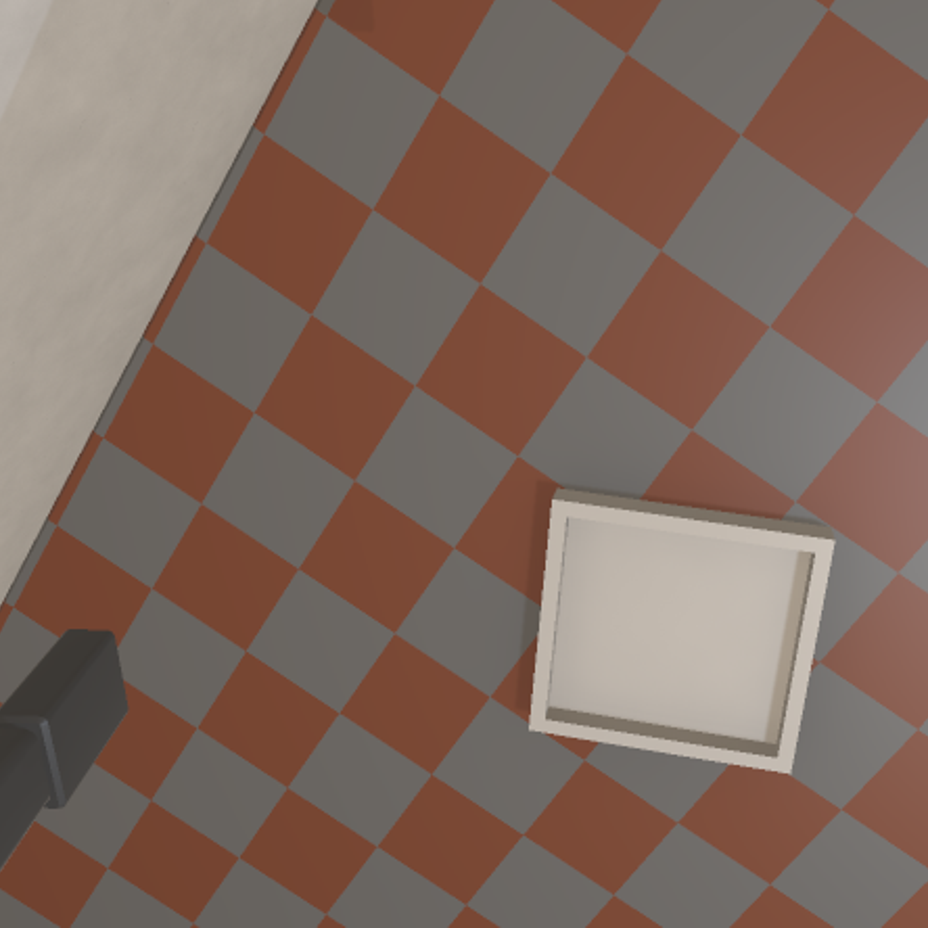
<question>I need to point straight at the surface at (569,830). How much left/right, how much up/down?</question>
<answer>It needs 0 inches left and 9 inches down.</answer>
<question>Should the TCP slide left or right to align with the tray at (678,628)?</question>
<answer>Confirmed: right.</answer>
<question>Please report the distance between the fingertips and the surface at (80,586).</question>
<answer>Looks like 14 inches.</answer>
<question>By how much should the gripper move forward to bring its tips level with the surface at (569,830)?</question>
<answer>8 inches or so.</answer>
